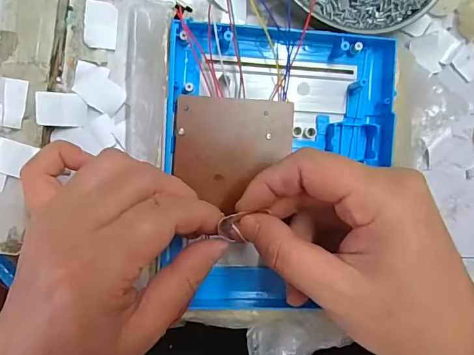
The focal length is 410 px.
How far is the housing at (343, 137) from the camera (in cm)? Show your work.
Edge pixels: (278, 29), (278, 308)
True span: about 16.8 cm
Span in the image = 308 - 29 = 279 px
Depth = focal length * true span / span in the image = 410 * 16.8 / 279 = 24.7 cm
